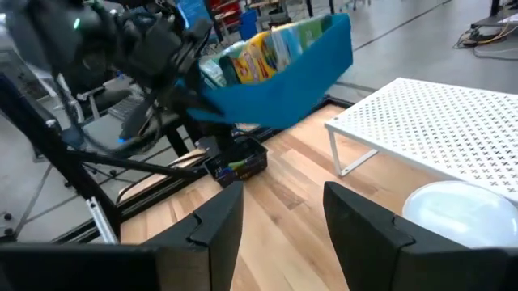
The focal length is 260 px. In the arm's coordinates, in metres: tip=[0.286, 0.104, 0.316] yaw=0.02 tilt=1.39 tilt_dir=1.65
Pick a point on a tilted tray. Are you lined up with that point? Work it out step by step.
Tilted tray: pixel (282, 73)
Going straight down, the gripper lands: below the image
Error right in the image ~ 0.010 m
Error up in the image ~ 0.223 m
Image right, in the arm's axes = (cos(yaw), sin(yaw)) = (cos(0.02), sin(0.02)) = (1.000, 0.020)
Image up, in the arm's axes = (-sin(yaw), cos(yaw)) = (-0.020, 1.000)
Move = error right * image right + error up * image up = 0.010 * (1.000, 0.020) + 0.223 * (-0.020, 1.000) = (0.006, 0.223) m
Target = tip + move = (0.286, 0.104) + (0.006, 0.223) = (0.292, 0.327) m
Length of the move = sqrt(0.006**2 + 0.223**2) = 0.223 m
Lined up (within 0.02 m)? 0.223 >= 0.02, so no
